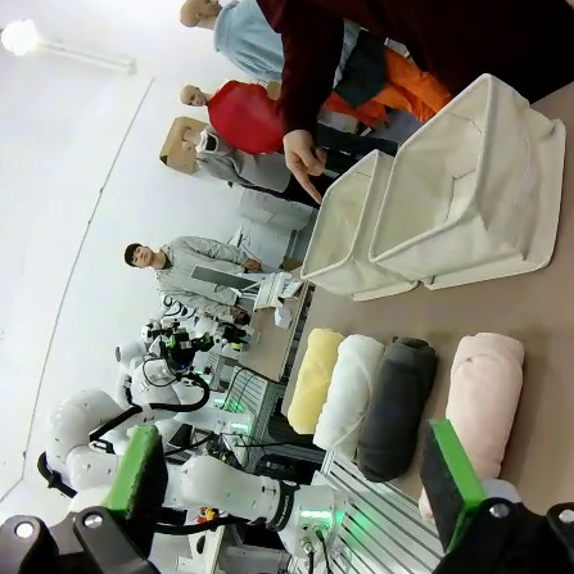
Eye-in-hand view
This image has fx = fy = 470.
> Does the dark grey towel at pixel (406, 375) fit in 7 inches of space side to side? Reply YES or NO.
YES.
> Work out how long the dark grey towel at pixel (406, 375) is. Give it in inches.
Roughly 8.2 inches.
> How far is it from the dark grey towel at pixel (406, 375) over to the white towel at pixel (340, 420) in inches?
Roughly 7.4 inches.
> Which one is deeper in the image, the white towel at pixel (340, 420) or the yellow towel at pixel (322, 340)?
The yellow towel.
